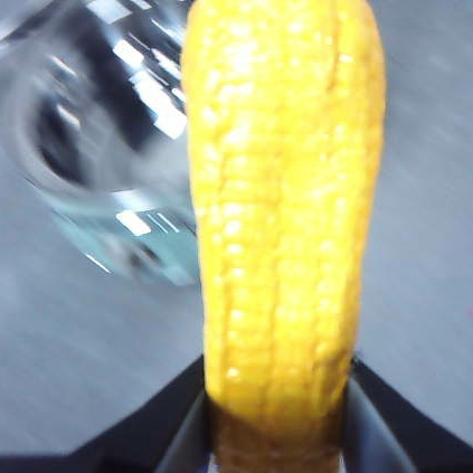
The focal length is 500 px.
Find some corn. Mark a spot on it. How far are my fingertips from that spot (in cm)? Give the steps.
Where the fingertips would meet: pixel (288, 387), depth ≈ 12.3 cm
Corn: pixel (283, 75), depth ≈ 8.4 cm
Ahead = object depth − fingertip depth = 8.4 − 12.3 = -3.9 cm
Right of the fingertips ≈ -0.1 cm
Down from the fingertips ≈ -6.2 cm
Distance = √(ahead² + right² + down²) = √((-3.9)² + (-0.1)² + (-6.2)²) = 7.3 cm
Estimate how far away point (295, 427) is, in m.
0.104
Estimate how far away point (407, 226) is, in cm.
43.9
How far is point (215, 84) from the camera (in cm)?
8.5
